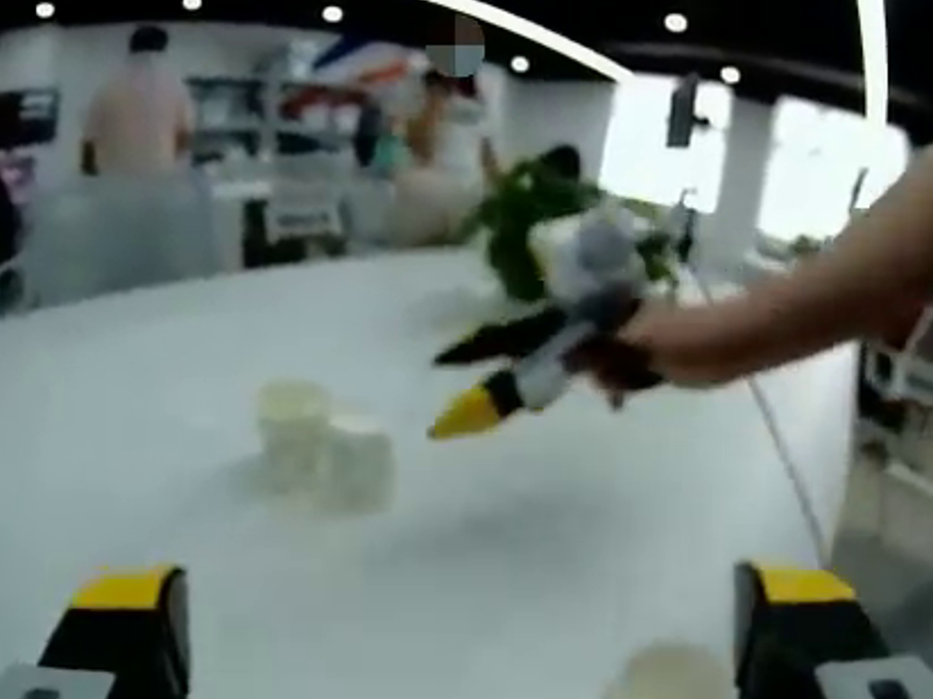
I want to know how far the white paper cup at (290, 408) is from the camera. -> 41.2cm.
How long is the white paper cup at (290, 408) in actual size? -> 10.4cm.
